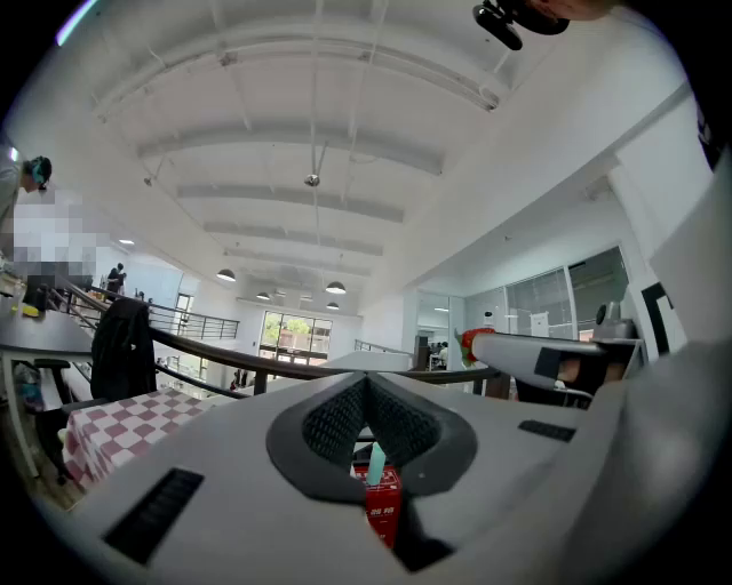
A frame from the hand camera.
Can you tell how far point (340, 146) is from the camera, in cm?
Estimated at 187.9 cm.
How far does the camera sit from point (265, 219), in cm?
371.7 cm from the camera.
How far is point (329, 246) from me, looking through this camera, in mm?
I'd say 4347 mm.
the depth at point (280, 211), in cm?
I'd estimate 345.1 cm.
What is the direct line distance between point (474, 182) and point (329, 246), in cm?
~353.5 cm
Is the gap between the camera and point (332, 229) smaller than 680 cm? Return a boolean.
true
